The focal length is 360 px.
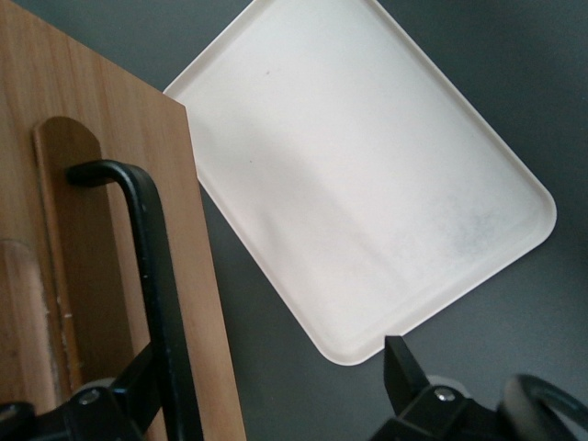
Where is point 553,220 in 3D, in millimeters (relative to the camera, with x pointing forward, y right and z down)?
(323, 235, 0)

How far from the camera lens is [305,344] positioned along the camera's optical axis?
39.4 cm

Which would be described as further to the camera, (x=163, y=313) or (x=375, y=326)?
(x=375, y=326)

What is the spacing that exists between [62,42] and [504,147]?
0.35m

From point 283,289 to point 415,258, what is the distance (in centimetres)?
14.6

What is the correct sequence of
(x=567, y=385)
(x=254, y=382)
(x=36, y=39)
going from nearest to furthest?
(x=36, y=39) → (x=567, y=385) → (x=254, y=382)

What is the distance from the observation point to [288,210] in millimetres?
395

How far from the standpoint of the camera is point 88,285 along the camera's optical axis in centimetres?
14.0

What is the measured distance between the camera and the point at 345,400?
0.38 meters

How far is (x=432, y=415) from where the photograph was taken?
87 mm

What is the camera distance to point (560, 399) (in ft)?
0.32

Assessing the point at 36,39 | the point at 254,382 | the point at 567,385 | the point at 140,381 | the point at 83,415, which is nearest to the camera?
the point at 83,415

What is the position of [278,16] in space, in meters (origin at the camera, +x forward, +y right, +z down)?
(0.396, -0.022, -0.231)

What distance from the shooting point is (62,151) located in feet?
0.47

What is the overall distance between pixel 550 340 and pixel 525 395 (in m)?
0.30

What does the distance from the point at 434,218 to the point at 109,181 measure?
0.994 feet

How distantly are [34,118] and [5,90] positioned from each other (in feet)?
0.04

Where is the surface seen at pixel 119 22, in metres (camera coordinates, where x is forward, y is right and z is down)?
(0.449, -0.229, -0.254)

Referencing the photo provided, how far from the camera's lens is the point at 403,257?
364mm

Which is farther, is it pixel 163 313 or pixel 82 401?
pixel 163 313

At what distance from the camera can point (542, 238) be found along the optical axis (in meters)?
0.33

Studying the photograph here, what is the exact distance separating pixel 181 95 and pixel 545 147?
1.300 ft
